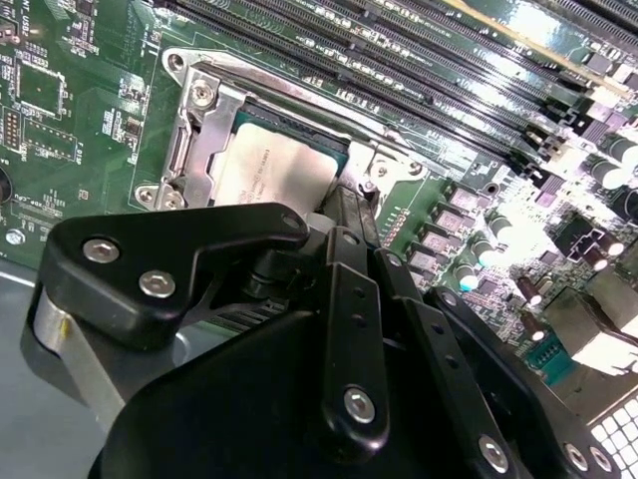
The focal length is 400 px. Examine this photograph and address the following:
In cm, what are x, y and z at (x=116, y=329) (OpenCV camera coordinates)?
(-3.5, 1.6, 6.8)

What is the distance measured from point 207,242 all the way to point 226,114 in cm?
6.8

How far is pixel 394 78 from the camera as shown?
134 mm

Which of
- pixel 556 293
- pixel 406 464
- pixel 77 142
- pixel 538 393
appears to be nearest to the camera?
pixel 406 464

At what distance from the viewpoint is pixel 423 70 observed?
13.2cm

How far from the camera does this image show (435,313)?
0.324ft

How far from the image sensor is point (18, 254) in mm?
184

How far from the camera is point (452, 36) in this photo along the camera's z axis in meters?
0.13

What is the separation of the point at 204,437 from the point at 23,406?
0.506 ft

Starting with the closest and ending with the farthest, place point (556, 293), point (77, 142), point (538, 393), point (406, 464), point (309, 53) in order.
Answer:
point (406, 464) → point (538, 393) → point (309, 53) → point (77, 142) → point (556, 293)

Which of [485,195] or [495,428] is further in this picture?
[485,195]

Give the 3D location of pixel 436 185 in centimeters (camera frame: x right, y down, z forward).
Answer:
(4.6, -2.0, 15.4)

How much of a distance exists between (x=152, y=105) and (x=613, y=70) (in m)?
0.16

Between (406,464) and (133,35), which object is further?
(133,35)

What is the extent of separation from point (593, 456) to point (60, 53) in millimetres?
191

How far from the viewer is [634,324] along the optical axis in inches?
5.91

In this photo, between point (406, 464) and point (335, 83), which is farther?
point (335, 83)

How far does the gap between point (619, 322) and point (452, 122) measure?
4.05 inches

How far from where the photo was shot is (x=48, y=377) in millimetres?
79

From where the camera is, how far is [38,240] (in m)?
0.18

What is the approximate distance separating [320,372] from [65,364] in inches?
1.98

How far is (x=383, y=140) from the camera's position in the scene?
14.5 centimetres

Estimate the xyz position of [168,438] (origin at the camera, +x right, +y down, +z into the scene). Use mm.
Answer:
(-20, 27, 52)
